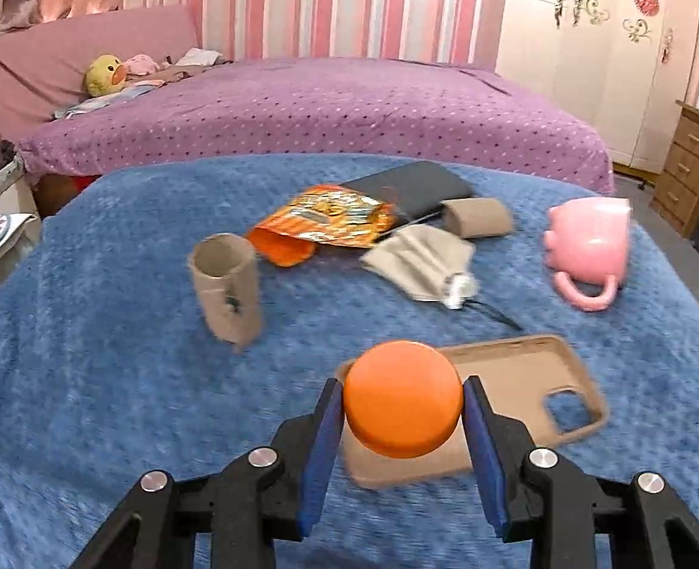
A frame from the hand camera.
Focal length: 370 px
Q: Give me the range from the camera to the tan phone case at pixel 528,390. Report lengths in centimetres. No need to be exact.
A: 19
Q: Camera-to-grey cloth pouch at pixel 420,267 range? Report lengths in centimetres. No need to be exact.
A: 25
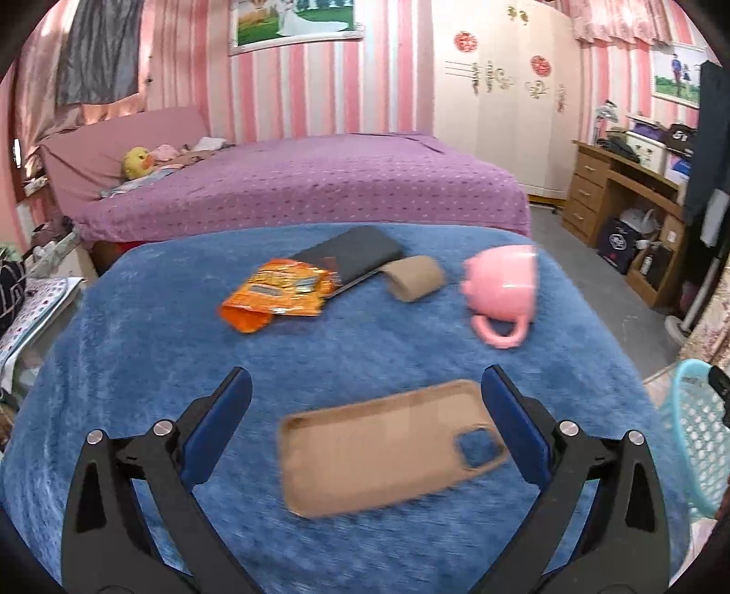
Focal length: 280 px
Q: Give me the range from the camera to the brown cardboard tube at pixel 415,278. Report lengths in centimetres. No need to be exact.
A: 29
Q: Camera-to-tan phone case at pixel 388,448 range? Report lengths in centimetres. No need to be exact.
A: 16
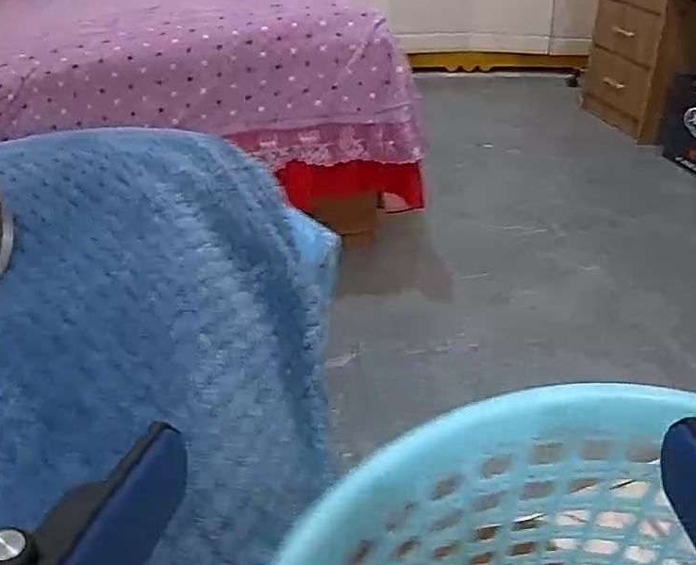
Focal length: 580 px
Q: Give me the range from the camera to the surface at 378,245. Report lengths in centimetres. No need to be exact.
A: 126
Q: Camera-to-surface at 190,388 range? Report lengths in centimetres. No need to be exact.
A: 24
